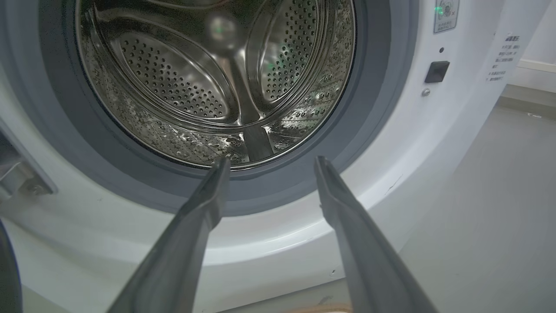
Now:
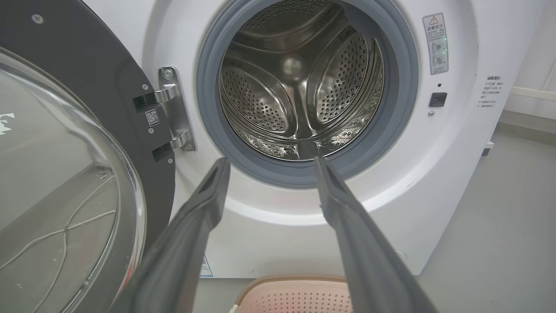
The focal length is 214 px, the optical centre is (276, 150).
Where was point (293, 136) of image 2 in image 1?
[237, 122]
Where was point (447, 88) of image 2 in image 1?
[450, 55]
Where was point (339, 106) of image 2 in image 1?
[288, 80]
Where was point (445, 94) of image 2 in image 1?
[446, 63]
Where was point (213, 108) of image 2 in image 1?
[58, 115]
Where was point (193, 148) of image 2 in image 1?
[48, 190]
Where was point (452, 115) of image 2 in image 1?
[452, 93]
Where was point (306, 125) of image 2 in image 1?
[251, 106]
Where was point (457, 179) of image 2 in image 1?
[444, 171]
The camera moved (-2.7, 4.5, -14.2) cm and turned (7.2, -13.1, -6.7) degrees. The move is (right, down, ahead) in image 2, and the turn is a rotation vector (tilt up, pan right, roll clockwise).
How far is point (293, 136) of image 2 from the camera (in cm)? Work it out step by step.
In image 1: (237, 122)
Lens distortion: small
Without the rotation = (237, 122) rotated by (-7.2, 13.1, 6.7) degrees = (288, 148)
Shift in y = 148 - 136 = 12 px
Pixels from centre = 148 - 150 = -2 px
Depth = (focal length × move down - pixels from centre × move ahead) / shift = (214 × 4.5 - (-2) × (-14.2)) / 12 = (963 - 28.4) / 12 = 934.6 / 12 = 77.9 cm
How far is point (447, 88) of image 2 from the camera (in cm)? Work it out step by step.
In image 1: (450, 55)
Lens distortion: too large to triangulate
Depth by eye ≈ 31.8 cm
